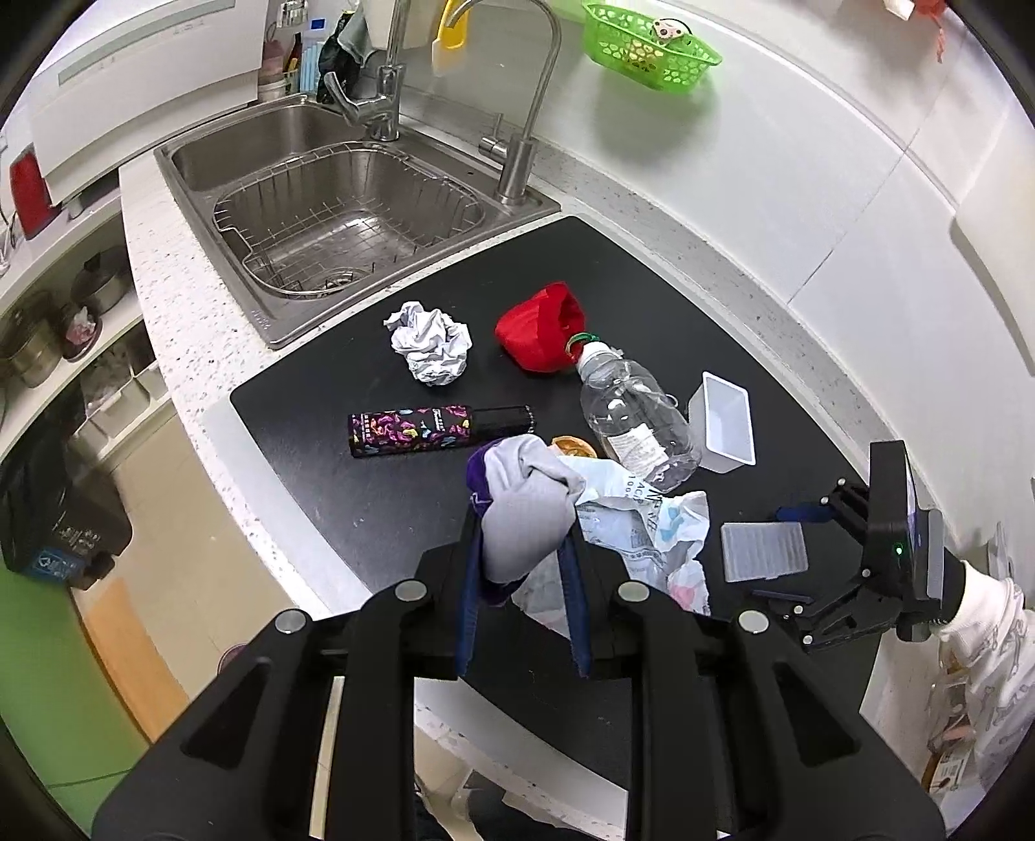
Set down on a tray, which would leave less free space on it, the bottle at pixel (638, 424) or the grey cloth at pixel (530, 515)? the bottle
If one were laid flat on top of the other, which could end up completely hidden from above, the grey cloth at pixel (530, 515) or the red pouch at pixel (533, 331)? the grey cloth
